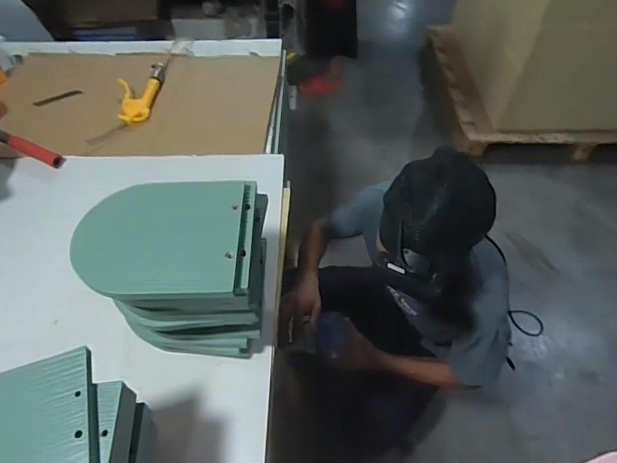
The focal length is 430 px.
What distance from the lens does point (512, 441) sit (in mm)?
1315

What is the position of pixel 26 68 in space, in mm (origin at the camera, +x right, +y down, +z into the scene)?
(-625, -360, 942)

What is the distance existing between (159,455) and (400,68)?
2562 mm

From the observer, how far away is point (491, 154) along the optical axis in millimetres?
2080

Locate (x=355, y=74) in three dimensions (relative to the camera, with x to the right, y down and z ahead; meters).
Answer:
(0.255, -0.857, 2.331)

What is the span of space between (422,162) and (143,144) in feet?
1.79

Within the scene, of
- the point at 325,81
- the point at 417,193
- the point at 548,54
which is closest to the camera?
the point at 417,193

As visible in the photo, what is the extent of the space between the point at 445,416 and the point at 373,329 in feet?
1.26

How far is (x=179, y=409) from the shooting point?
509mm

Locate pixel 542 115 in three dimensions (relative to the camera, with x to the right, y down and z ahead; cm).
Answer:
(103.1, -51.3, 187.5)

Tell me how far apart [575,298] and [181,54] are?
1.58 m

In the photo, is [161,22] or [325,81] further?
[325,81]

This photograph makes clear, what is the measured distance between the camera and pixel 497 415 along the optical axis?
133.3 cm

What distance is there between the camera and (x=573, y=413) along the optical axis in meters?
1.35

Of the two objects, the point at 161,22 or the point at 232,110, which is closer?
the point at 232,110

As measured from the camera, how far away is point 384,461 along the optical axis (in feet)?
3.59

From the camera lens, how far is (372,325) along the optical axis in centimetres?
123.7

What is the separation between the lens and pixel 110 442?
1.098 feet

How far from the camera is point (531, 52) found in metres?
1.70

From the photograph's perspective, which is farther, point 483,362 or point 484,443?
point 484,443

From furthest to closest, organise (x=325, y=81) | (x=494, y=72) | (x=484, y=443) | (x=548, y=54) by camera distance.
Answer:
1. (x=325, y=81)
2. (x=494, y=72)
3. (x=548, y=54)
4. (x=484, y=443)

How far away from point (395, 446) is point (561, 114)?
1592mm

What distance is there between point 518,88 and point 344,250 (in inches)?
41.09
